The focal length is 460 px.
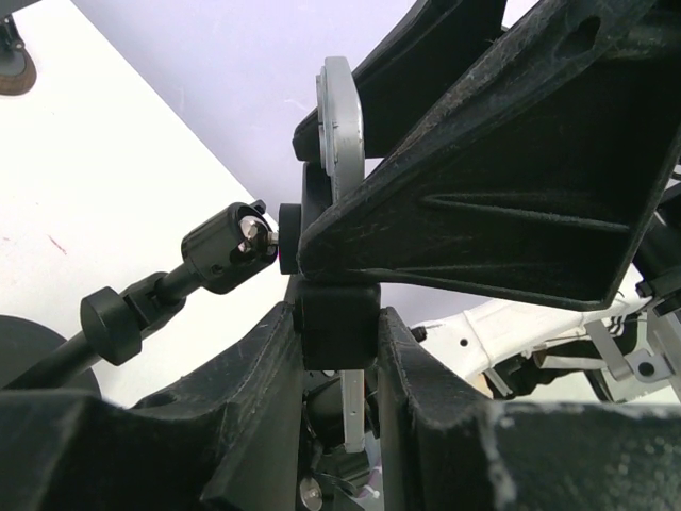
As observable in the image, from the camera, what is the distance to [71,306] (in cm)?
32.8

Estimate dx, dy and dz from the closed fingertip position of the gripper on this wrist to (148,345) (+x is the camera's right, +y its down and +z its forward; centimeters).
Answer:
(-15.0, 5.2, 21.4)

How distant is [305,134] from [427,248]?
0.285 feet

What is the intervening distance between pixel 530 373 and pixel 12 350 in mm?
1568

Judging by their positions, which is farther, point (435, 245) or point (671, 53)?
point (435, 245)

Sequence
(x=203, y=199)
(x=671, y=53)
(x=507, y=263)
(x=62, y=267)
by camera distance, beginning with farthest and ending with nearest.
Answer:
(x=203, y=199)
(x=62, y=267)
(x=507, y=263)
(x=671, y=53)

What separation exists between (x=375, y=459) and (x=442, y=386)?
49.5cm

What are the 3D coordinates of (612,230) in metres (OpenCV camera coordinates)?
(0.063, -0.006, 0.105)

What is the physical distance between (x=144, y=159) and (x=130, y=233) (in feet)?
0.372

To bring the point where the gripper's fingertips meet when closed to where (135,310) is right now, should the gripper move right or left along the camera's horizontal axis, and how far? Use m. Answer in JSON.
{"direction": "left", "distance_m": 0.076}

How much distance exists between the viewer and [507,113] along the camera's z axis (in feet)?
0.316

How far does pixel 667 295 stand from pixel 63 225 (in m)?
0.486

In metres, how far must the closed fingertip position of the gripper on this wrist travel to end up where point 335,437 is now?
0.333

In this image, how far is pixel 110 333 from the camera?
163mm

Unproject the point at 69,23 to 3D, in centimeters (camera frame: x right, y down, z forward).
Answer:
(-29.5, -25.2, 51.0)

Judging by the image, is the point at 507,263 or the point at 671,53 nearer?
the point at 671,53

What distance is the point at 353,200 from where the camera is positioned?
116mm

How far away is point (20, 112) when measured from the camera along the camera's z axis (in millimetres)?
386

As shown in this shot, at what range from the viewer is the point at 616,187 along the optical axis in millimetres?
103

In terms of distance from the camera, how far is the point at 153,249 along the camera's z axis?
1.406 feet

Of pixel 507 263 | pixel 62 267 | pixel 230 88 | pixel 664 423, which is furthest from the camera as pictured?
pixel 230 88

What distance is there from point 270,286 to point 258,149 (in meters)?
0.212

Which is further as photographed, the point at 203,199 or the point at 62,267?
the point at 203,199

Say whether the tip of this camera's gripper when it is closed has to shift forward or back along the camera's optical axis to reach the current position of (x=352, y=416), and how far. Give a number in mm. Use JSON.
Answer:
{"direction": "forward", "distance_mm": 20}

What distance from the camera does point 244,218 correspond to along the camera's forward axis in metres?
0.169

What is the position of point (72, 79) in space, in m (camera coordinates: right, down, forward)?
(-0.265, -0.174, 0.464)

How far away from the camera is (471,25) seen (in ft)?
0.550
